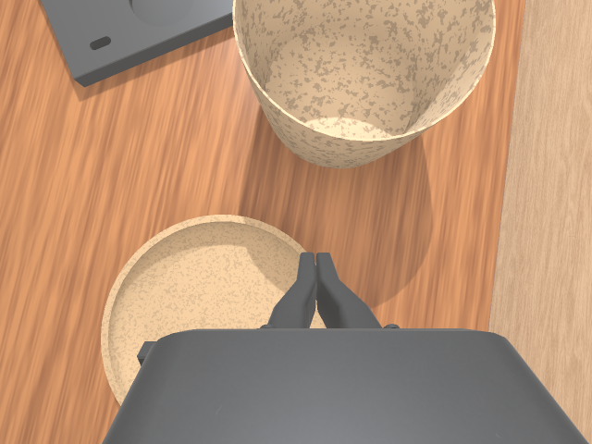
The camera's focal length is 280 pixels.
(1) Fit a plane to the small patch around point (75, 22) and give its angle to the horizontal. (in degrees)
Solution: 0 deg
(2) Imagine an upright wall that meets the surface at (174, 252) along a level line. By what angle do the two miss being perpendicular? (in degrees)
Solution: 24 deg
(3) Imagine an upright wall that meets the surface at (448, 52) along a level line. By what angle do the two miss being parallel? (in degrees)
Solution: 6 deg
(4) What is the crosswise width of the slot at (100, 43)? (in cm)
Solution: 0.6 cm
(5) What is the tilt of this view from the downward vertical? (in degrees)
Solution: 5 deg
